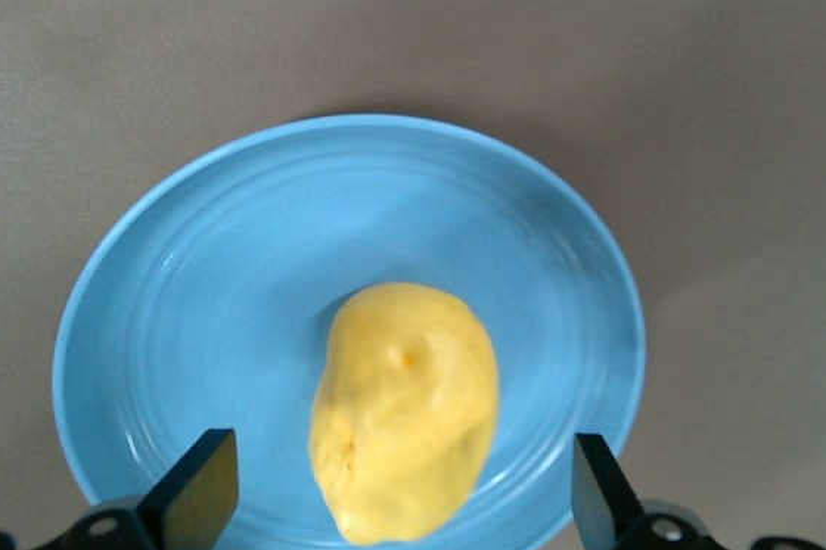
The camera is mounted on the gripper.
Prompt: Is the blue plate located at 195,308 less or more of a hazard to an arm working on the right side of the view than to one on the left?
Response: less

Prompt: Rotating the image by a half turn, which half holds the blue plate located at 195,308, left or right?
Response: right

